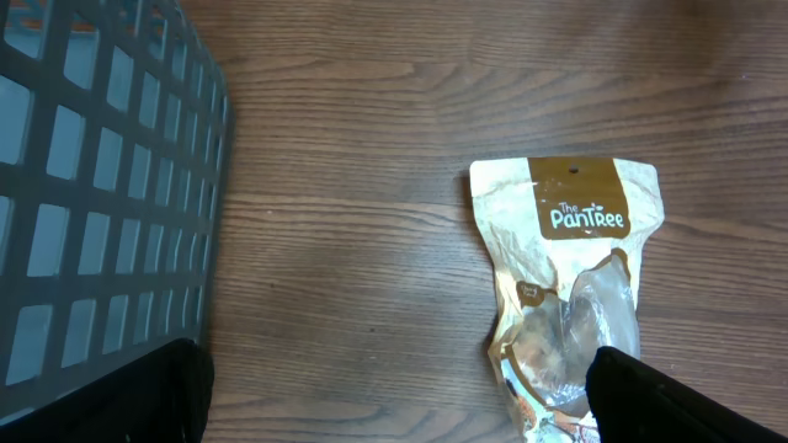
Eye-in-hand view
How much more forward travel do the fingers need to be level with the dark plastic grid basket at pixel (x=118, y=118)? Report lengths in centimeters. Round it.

11 centimeters.

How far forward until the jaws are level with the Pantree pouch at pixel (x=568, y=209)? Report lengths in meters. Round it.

0.19 meters.

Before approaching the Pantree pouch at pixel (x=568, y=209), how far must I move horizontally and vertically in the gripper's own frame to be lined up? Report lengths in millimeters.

122 millimeters right / 43 millimeters down.

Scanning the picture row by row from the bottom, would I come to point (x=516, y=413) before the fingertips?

Yes.

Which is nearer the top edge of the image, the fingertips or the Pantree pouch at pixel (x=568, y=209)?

The Pantree pouch at pixel (x=568, y=209).

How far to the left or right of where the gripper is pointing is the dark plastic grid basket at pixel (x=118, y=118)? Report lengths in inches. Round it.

5 inches left.

